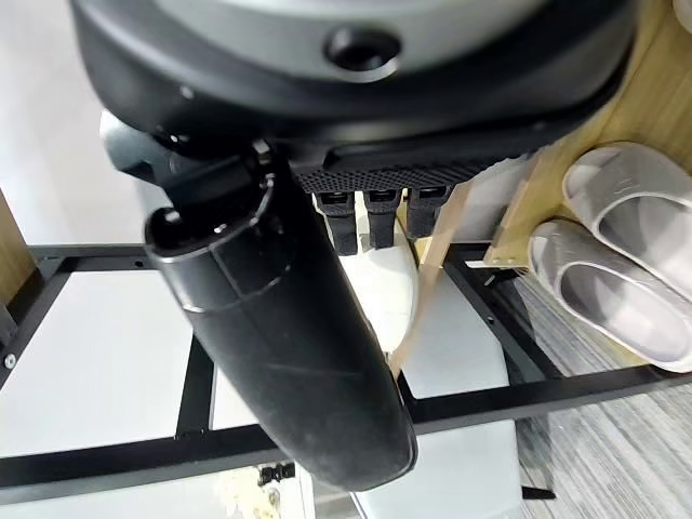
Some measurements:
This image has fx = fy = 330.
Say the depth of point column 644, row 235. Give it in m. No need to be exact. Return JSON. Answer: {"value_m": 0.37}
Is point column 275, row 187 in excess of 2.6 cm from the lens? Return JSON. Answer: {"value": true}
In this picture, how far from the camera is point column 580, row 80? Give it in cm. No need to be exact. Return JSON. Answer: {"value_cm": 5}
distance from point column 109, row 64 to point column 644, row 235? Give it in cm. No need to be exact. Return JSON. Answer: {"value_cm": 49}
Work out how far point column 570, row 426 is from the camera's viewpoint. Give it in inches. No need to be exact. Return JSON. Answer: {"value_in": 32}
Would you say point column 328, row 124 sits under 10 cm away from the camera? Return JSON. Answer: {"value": true}
